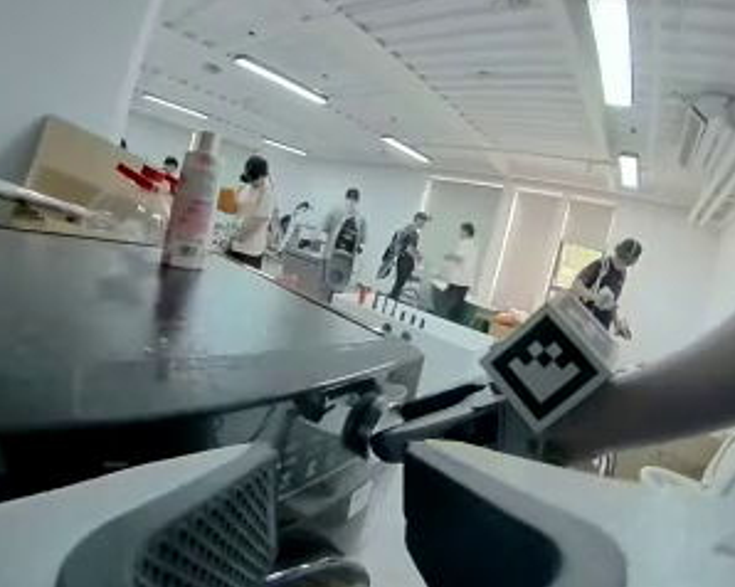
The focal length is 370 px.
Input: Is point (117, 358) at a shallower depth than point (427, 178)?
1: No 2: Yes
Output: 2
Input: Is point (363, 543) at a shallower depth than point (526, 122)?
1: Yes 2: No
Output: 1
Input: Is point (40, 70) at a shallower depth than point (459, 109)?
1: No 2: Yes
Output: 2
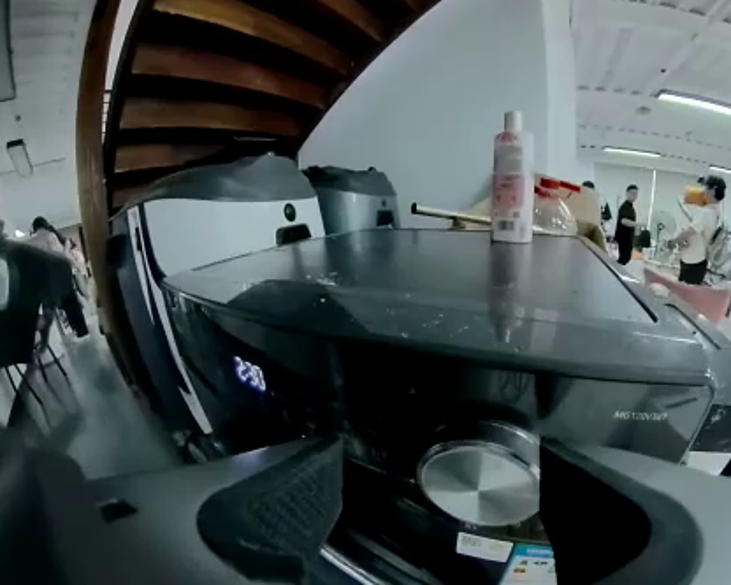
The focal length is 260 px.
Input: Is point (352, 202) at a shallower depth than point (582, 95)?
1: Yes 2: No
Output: 1
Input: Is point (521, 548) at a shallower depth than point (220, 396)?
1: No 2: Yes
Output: 2
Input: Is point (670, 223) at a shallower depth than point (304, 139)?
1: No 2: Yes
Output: 1
